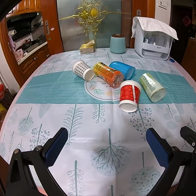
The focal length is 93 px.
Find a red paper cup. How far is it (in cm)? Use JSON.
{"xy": [130, 95], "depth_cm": 24.7}
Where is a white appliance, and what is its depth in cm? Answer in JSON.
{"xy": [153, 42], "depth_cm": 45.5}
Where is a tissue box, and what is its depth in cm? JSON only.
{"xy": [87, 47], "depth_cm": 56.5}
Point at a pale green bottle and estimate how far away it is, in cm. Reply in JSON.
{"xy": [152, 86], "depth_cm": 27.3}
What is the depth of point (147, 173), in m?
0.159
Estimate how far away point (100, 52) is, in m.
0.608
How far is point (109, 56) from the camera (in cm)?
54.2
